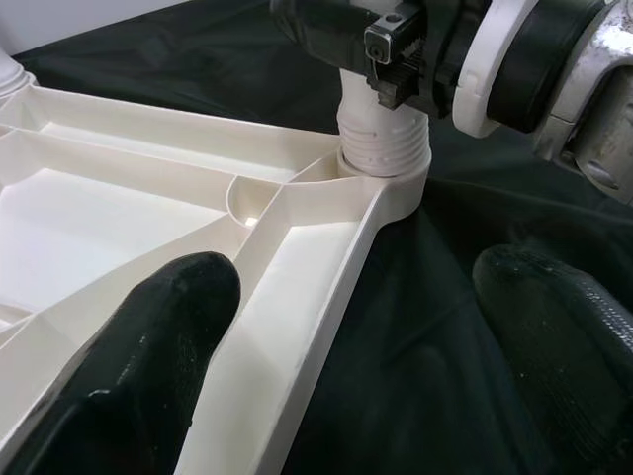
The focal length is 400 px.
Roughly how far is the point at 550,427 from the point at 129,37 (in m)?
0.541

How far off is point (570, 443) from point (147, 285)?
7.7cm

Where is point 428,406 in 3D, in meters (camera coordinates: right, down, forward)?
(0.052, 0.080, 0.190)

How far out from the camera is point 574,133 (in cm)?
12.6

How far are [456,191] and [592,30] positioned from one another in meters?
0.182

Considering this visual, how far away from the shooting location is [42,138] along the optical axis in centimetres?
28.4

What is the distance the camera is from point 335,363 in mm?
206

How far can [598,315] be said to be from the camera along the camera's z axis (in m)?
0.064

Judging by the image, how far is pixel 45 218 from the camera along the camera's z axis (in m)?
0.274

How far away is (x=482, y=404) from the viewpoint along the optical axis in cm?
18.9

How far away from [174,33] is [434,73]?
45.0 centimetres

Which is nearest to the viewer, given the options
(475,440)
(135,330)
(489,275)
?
(135,330)

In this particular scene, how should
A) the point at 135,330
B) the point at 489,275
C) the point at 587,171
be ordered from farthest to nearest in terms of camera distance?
the point at 587,171 → the point at 489,275 → the point at 135,330

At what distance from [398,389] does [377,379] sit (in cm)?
1.1

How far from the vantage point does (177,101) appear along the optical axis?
1.311 feet

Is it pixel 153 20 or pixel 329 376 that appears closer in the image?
pixel 329 376

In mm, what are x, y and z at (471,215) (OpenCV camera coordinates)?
(103, -15, 274)

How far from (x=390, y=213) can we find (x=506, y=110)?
12.4 cm

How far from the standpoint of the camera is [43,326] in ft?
0.571

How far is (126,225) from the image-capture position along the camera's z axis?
0.262 metres

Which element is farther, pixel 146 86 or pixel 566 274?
pixel 146 86

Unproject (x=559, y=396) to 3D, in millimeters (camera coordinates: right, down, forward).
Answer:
(41, 27, 68)

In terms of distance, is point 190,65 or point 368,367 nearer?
point 368,367
